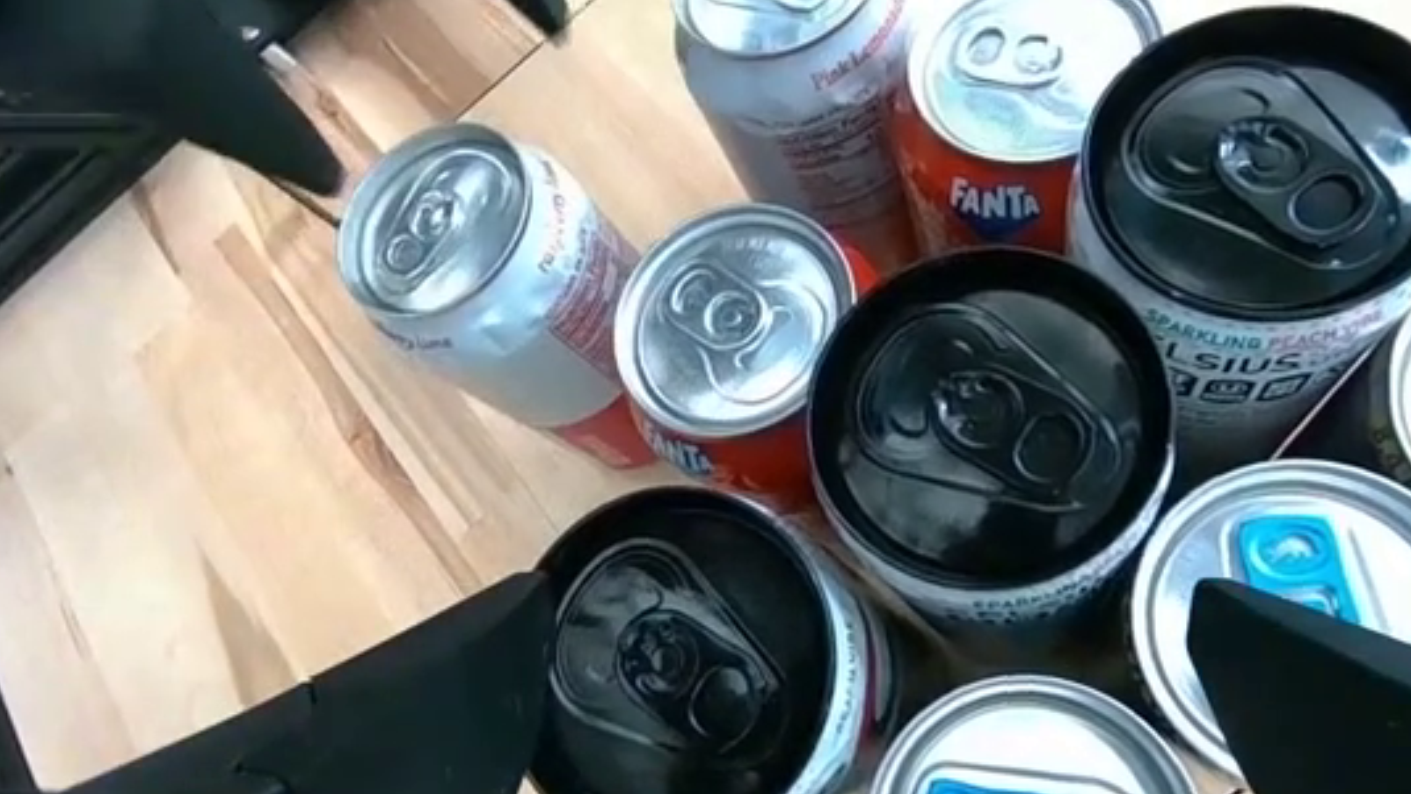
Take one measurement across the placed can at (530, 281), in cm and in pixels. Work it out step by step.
True size ~ 6.1 cm
Edge pixels: (461, 389), (586, 196)
Size in the image = sqrt((586 - 461)**2 + (389 - 196)**2) = 230 px
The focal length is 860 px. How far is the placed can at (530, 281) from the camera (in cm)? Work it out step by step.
Depth = focal length * true size / size in the image = 860 * 6.1 / 230 = 22.8 cm
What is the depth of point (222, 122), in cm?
19.6
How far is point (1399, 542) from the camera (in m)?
0.132
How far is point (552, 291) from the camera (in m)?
0.215
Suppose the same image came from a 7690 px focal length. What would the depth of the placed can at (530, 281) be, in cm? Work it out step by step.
Depth = focal length * true size / size in the image = 7690 * 6.1 / 230 = 204.0 cm
